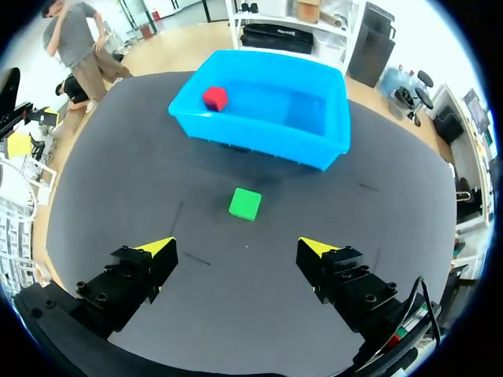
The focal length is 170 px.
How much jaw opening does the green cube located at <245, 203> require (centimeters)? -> 3 cm
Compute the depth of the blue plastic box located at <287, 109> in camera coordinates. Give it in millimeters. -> 254 mm
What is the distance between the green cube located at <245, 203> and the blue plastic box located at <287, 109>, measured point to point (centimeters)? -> 18 cm
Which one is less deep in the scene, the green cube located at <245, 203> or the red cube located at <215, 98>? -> the green cube
